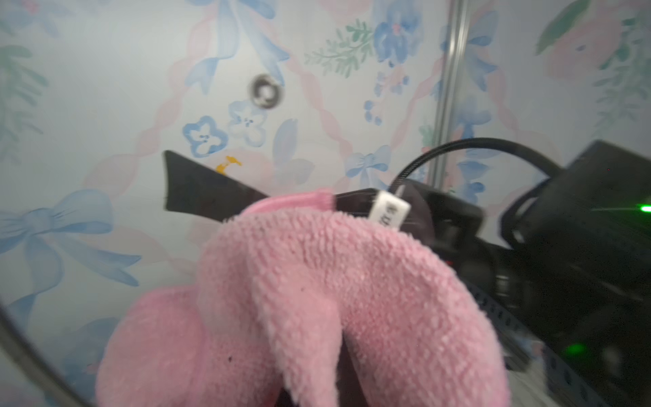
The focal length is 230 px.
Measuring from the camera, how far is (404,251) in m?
0.066

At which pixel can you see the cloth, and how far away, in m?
[317,299], 0.067 m

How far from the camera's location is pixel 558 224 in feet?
0.412

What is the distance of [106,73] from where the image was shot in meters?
0.295

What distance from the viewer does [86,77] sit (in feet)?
0.944

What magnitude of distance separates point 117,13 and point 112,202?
232mm

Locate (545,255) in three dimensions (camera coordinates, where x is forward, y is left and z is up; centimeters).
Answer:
(13.1, -13.0, -2.6)

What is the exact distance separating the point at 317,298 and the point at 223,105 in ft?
1.274

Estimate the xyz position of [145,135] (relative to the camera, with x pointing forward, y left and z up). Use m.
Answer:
(0.330, 0.255, 0.098)

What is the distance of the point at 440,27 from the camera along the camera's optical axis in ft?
1.839

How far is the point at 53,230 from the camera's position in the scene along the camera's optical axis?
0.304 metres

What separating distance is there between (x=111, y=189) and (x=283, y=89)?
0.306m

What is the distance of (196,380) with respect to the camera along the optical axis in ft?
0.249

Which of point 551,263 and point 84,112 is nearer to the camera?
point 551,263

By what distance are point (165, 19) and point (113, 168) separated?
207 millimetres

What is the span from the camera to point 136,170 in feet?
1.098

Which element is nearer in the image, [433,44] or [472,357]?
[472,357]

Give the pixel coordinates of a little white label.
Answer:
[388,212]

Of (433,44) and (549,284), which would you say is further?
(433,44)
